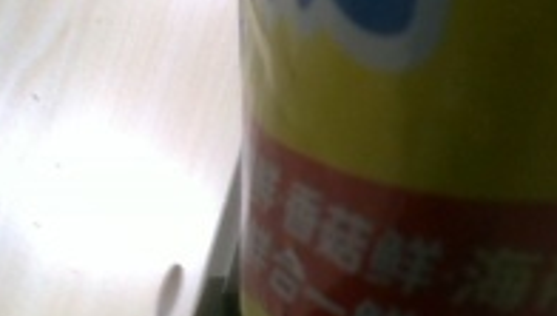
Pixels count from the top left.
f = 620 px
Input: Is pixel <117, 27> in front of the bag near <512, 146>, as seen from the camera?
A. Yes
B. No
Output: B. No
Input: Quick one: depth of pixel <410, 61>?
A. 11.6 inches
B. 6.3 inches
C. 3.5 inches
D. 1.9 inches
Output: D. 1.9 inches
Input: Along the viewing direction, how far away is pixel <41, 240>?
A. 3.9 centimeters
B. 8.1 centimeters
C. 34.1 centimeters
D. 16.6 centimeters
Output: C. 34.1 centimeters
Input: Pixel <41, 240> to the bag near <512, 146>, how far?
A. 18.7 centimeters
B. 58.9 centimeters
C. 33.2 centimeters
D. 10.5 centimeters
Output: C. 33.2 centimeters
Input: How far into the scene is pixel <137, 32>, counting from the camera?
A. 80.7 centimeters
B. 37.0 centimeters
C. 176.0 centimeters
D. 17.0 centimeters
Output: B. 37.0 centimeters
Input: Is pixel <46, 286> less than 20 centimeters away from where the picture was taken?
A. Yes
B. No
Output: B. No
